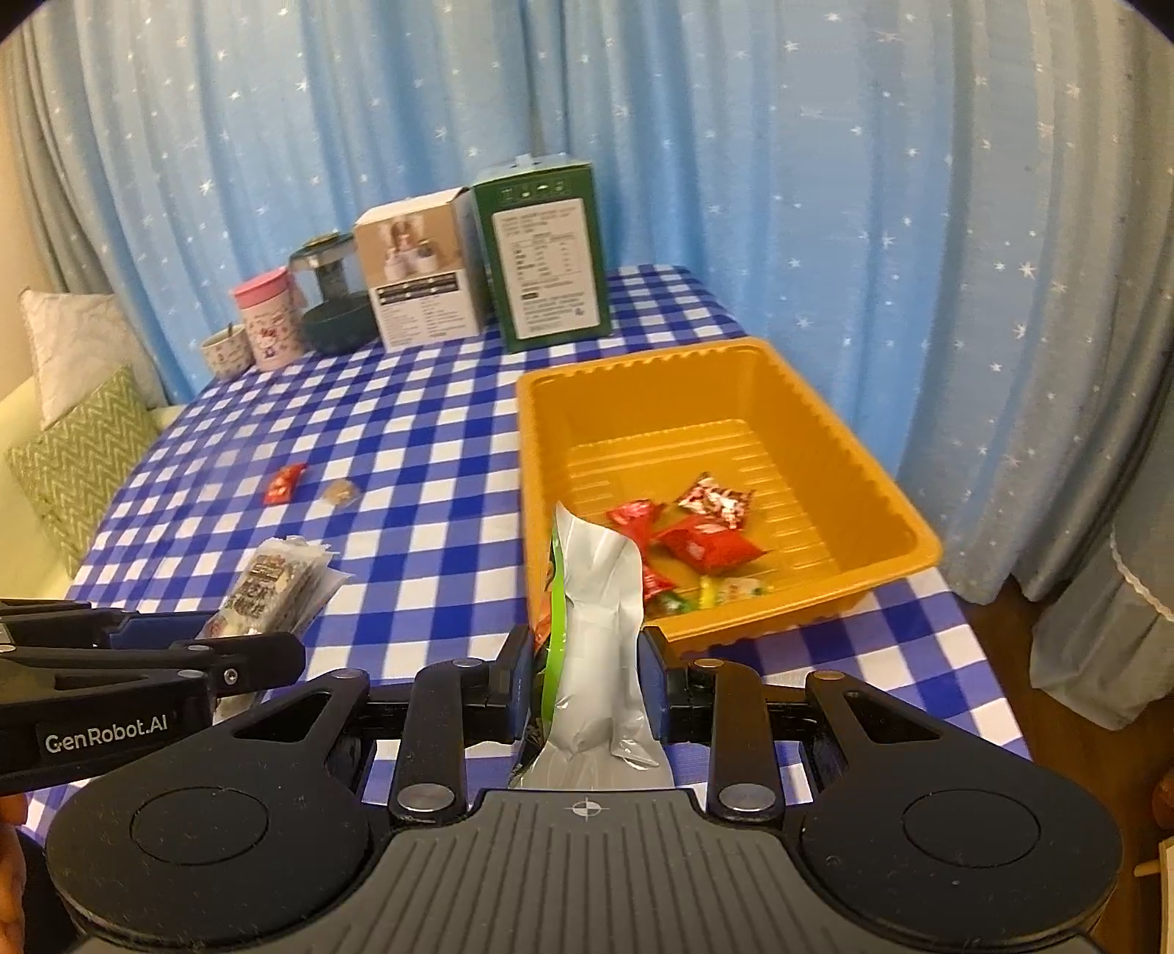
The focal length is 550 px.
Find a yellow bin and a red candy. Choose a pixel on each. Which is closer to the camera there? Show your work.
Yellow bin: at (613, 432), depth ≈ 45.9 cm
Red candy: at (698, 541), depth ≈ 33.0 cm
Depths: 33.0 < 45.9
Answer: red candy
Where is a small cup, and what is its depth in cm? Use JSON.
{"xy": [226, 352], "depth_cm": 70.4}
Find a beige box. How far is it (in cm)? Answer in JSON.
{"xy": [422, 266], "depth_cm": 61.4}
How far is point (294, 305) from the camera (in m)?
0.700
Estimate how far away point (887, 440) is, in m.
1.031
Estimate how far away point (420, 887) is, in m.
0.042
